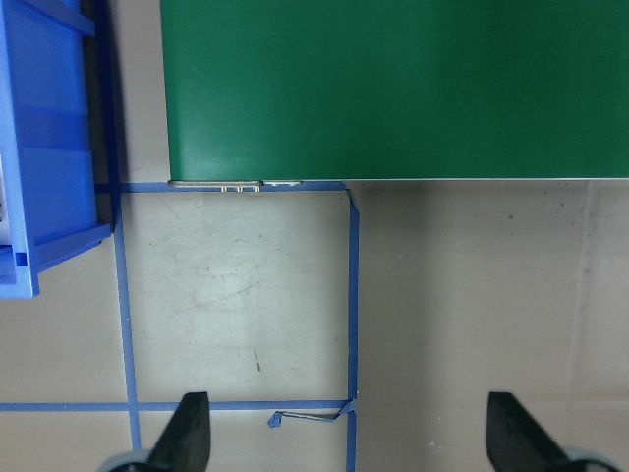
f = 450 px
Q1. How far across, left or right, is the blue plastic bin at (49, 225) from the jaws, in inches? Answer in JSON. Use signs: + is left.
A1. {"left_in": 9.0}

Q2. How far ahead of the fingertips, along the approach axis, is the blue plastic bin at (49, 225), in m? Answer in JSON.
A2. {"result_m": 0.213}

